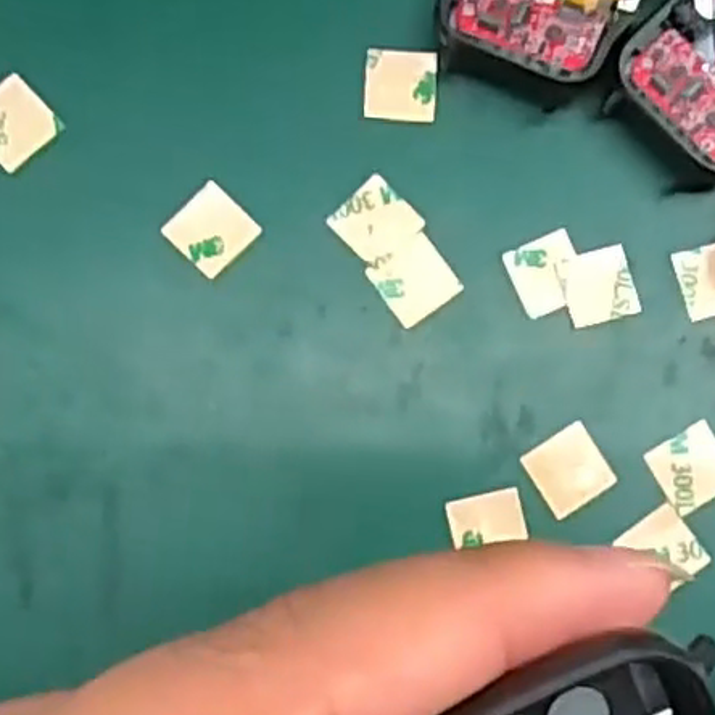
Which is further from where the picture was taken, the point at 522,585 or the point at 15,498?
the point at 15,498

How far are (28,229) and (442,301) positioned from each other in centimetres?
8.7

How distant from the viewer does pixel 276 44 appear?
0.226 meters

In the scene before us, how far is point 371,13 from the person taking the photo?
22.8 cm

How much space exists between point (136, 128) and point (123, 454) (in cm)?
6.8

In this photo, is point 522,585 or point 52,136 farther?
point 52,136

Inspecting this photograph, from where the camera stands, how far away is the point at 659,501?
21.6 cm

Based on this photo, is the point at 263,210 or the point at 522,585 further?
the point at 263,210

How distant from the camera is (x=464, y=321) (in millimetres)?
220

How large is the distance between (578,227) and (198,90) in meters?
0.086

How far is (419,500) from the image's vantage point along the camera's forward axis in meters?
0.215

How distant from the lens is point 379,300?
0.220 meters

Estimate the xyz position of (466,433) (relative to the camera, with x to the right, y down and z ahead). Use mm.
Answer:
(23, 16, 217)

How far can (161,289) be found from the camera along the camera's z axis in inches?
8.64

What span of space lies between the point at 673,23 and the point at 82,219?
5.17 inches

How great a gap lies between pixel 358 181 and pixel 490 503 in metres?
0.073

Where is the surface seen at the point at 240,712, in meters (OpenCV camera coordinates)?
(-0.011, 0.034, 0.099)

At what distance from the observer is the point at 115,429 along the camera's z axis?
0.709 feet

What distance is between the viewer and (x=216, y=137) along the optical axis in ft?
0.732

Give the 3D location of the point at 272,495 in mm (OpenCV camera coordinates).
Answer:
(-17, 28, 215)
